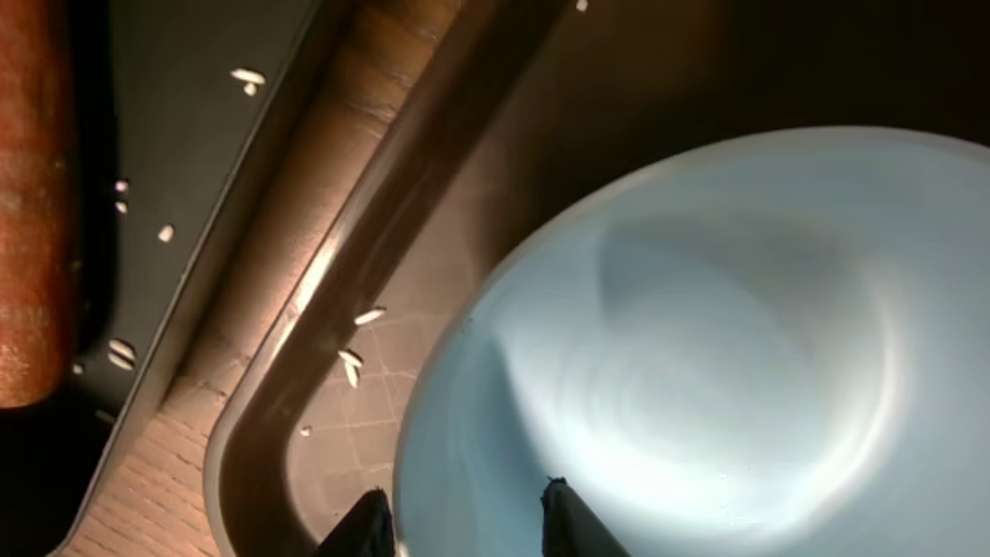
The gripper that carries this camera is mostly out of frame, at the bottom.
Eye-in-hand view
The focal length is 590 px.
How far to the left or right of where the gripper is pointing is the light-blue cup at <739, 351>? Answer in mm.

60 millimeters right.

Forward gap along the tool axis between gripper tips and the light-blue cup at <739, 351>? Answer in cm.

4 centimeters.

